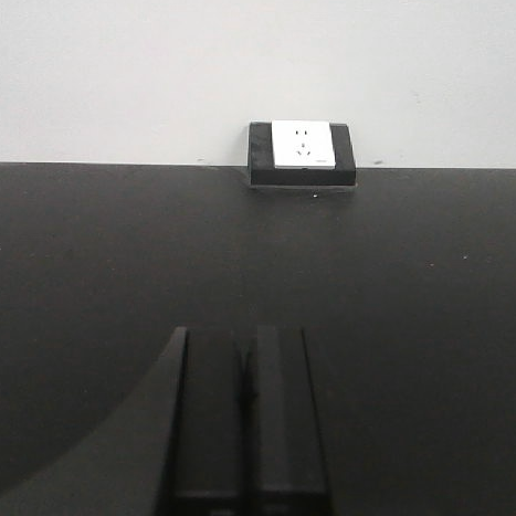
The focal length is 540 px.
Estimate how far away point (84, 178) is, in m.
0.752
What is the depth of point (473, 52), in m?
0.774
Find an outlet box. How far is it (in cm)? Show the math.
Location: (303, 145)
Edges: (273, 144), (332, 144)
Size in pixels = 332 - 273 = 59 px
Physical size ≈ 8.3 cm
Depth = focal length · physical size / size in pixels = 540 · 8.3 / 59 = 76.0 cm
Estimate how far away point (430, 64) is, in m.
0.779
